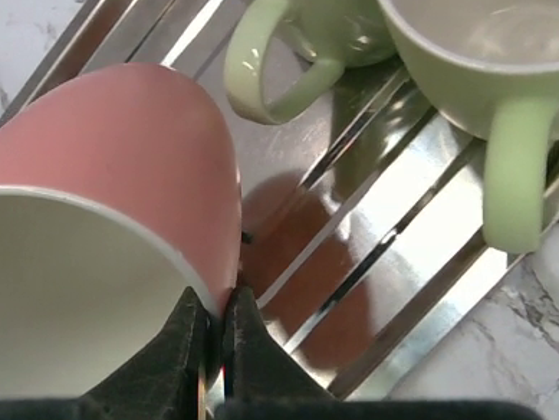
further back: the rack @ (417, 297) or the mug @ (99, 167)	The rack
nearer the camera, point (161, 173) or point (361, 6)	Point (161, 173)
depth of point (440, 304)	21.9 centimeters
